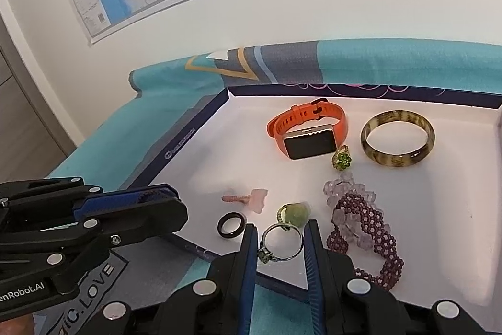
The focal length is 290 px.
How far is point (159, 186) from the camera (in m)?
0.15
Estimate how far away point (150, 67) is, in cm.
51.9
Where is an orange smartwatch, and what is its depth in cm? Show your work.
Location: (323, 139)
Edges: (275, 139), (346, 120)
Apparent span = sqrt((346 - 275)^2 + (139 - 120)^2) = 73 px
Actual span ≈ 6.2 cm
Distance from the camera = focal length * actual span / apparent span = 290 * 6.2 / 73 = 24.6 cm
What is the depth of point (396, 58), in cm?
28.1
